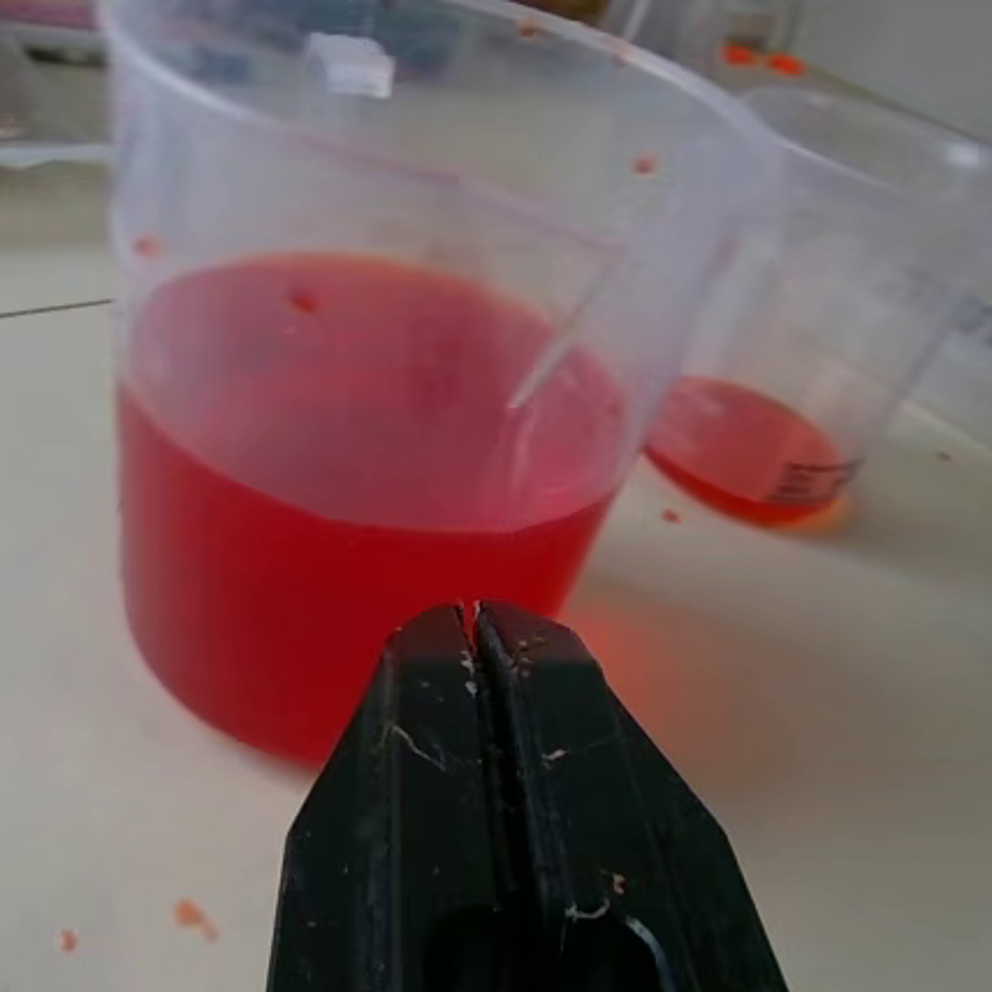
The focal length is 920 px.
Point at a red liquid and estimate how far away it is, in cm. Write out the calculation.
Pixel: (726, 441)
Edge pixels: (722, 511), (777, 401)
Span in the image = sqrt((777 - 722)^2 + (511 - 401)^2) = 123 px
Physical span ≈ 3.3 cm
Distance = focal length * physical span / span in the image = 920 * 3.3 / 123 = 24.7 cm
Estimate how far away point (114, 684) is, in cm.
16.8
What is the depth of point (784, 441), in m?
0.235
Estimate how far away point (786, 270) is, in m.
0.216
